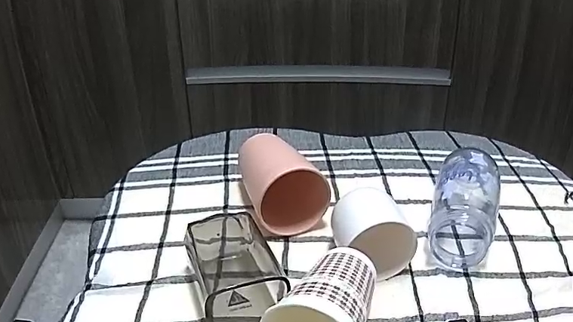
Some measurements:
- Suppose someone exchanges the positions of the smoky square cup located at (232,273) and the white cup located at (373,229); where would the white cup located at (373,229) sit relative to the smoky square cup located at (232,273) in the photo, right or left?
a) right
b) left
- b) left
- Which has less clearance from the photo's bottom edge, the white cup located at (373,229) or the patterned paper cup located at (320,314)?
a) the patterned paper cup
b) the white cup
- a) the patterned paper cup
- If the wrist camera rolled 180 degrees about its lens axis, on which side of the smoky square cup located at (232,273) would the white cup located at (373,229) appear, left or right?
a) right
b) left
- b) left
